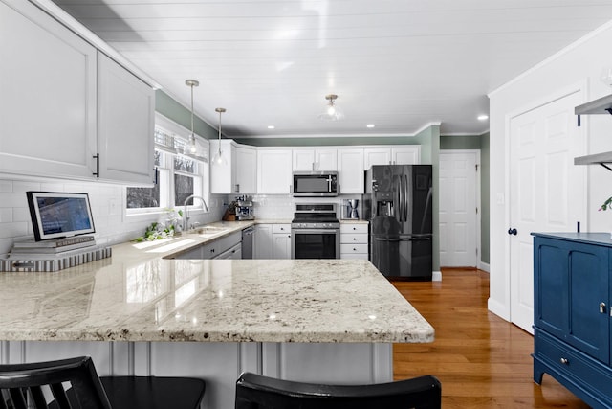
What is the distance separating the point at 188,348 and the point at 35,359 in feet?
1.58

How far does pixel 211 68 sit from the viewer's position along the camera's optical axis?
9.08 feet

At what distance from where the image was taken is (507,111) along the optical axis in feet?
10.5

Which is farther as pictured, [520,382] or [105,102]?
[520,382]

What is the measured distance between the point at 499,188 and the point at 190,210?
3615 millimetres

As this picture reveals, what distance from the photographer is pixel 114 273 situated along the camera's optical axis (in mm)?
1465

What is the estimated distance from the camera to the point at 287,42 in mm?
2312

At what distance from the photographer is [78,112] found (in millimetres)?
1524

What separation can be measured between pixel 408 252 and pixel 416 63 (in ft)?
9.22

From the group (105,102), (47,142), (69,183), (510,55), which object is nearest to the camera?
(47,142)

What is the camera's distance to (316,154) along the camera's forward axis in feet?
17.5

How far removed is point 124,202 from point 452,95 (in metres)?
3.47

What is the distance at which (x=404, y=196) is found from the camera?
4.69 meters

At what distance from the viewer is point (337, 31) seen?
2156 mm

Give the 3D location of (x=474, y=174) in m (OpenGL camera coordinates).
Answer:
(2.90, 0.51, -5.46)

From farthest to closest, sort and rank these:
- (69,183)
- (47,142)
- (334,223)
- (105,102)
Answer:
(334,223)
(69,183)
(105,102)
(47,142)

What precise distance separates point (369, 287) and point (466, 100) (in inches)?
132

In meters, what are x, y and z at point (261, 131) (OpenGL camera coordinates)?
(-0.74, 1.21, -5.29)

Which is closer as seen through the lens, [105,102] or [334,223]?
[105,102]

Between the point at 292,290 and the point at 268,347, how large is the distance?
232 mm

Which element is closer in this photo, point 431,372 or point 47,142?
point 47,142

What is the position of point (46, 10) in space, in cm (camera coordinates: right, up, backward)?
(-109, 82, -134)

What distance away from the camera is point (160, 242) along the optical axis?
2.68 metres
